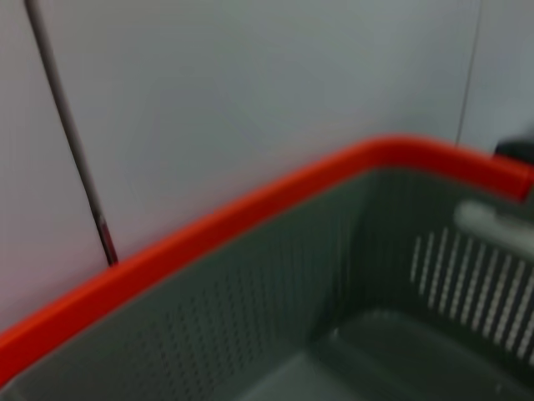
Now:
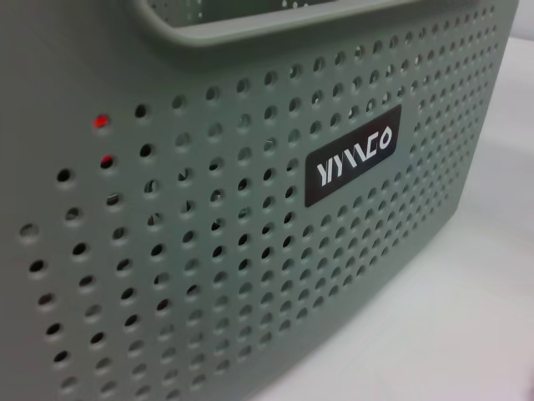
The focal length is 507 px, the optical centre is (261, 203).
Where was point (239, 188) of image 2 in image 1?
out of view
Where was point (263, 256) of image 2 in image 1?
out of view
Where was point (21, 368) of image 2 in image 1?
out of view
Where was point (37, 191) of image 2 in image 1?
out of view
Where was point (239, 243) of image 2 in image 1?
out of view
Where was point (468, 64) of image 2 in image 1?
out of view
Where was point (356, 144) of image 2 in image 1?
out of view
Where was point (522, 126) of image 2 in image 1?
out of view
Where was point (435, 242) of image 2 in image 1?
out of view
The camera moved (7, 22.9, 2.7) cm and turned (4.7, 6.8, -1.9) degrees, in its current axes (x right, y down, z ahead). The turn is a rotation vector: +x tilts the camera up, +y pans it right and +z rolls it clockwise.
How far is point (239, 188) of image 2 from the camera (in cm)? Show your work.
In image 1: out of view, so can't triangulate
Depth by eye ≈ 15.5 cm
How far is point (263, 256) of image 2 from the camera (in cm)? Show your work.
In image 1: out of view, so can't triangulate
Depth by eye ≈ 17.7 cm
